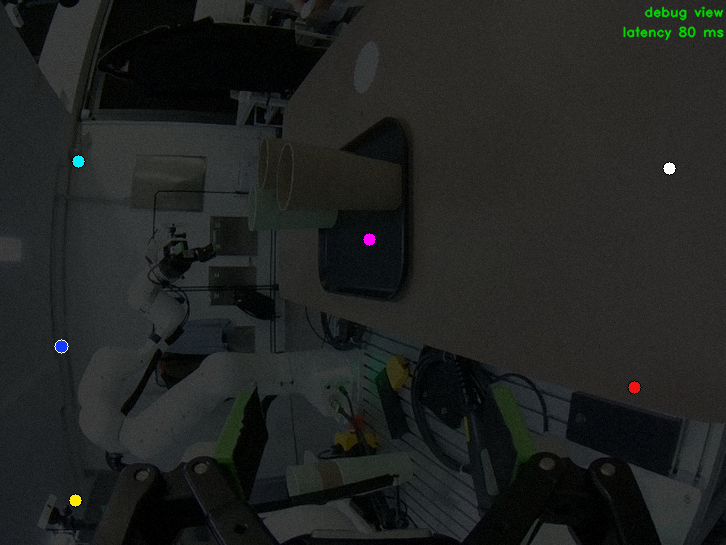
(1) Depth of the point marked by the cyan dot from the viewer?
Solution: 11.6 feet
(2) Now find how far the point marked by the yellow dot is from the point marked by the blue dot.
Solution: 5.3 feet
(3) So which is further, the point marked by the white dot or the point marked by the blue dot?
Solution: the point marked by the blue dot
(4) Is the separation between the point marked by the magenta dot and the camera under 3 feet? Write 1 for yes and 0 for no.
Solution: 1
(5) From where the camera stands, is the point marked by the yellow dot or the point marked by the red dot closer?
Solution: the point marked by the red dot
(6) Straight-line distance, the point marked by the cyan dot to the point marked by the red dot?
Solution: 15.9 feet
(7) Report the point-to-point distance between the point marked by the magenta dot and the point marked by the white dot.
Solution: 1.5 feet
